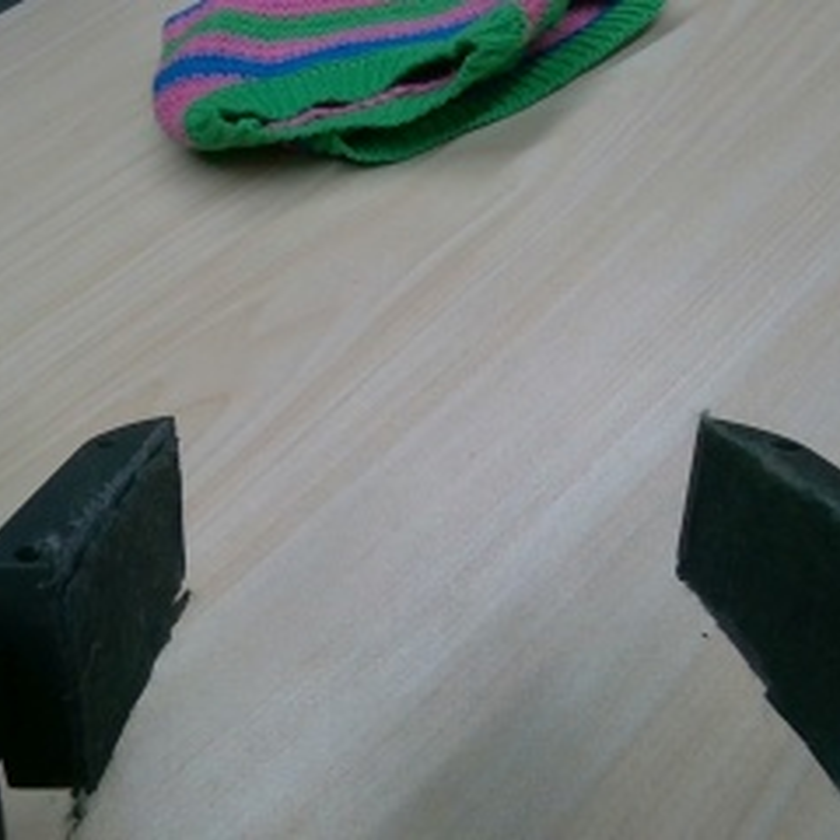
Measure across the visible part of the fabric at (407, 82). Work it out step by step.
Actual size ≈ 15.3 cm
Opposite edges: (155, 82), (568, 82)
Size in the image = 568 - 155 = 413 px
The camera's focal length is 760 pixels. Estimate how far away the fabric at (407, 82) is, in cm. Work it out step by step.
Distance = focal length × actual size / size in the image = 760 × 15.3 / 413 = 28.2 cm
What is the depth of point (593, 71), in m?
0.27
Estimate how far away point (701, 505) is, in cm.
9.9
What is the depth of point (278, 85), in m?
0.28
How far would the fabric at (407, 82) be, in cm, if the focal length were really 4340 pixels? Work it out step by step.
Distance = focal length × actual size / size in the image = 4340 × 15.3 / 413 = 160.8 cm
